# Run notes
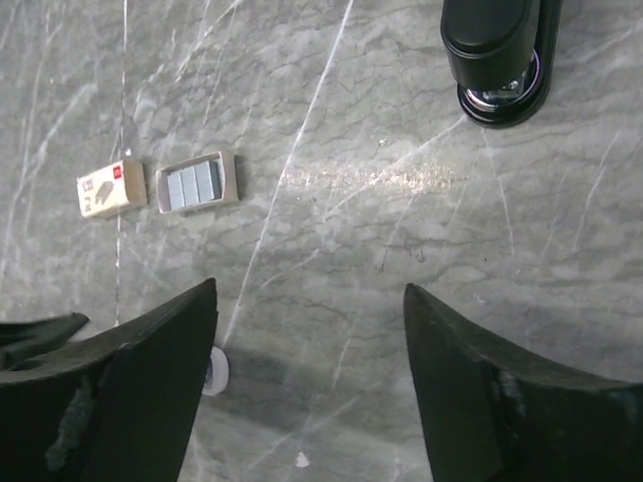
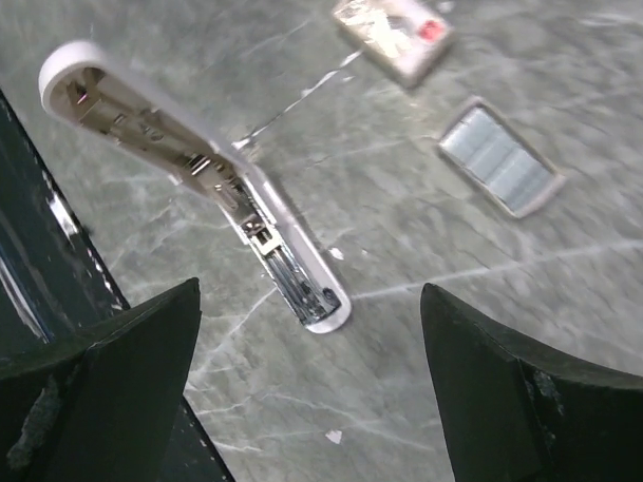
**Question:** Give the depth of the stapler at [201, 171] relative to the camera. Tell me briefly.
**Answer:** About 20 centimetres.

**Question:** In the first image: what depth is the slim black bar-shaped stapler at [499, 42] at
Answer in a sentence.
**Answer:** It's about 13 centimetres away.

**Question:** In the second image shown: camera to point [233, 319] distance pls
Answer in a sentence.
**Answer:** It's roughly 25 centimetres from the lens.

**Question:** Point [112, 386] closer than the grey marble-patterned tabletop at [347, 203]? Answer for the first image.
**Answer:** Yes

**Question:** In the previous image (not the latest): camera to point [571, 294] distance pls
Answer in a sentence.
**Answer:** It's about 17 centimetres away.

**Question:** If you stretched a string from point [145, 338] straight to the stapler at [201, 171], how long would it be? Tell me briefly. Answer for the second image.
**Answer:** Around 11 centimetres.

